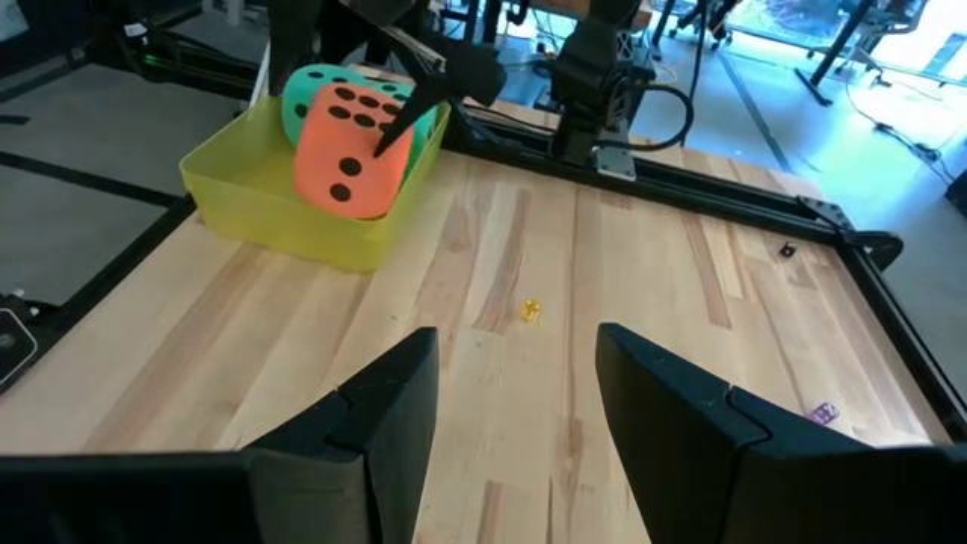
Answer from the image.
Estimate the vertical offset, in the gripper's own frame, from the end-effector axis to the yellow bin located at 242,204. 3.8 cm down.
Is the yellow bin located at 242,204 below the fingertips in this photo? No.
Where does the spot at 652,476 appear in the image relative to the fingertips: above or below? Below.
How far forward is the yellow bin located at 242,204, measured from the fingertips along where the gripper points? 31.6 cm.
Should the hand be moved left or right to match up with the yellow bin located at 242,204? Left.
